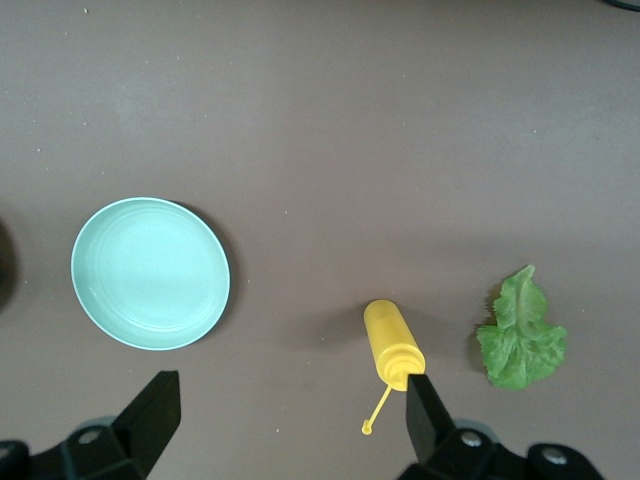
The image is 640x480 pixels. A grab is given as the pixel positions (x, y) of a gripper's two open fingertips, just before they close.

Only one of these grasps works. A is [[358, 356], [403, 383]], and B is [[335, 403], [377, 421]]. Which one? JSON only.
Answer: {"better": "A", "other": "off_balance"}

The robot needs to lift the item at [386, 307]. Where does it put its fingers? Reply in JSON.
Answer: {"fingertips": [[373, 374], [418, 337]]}

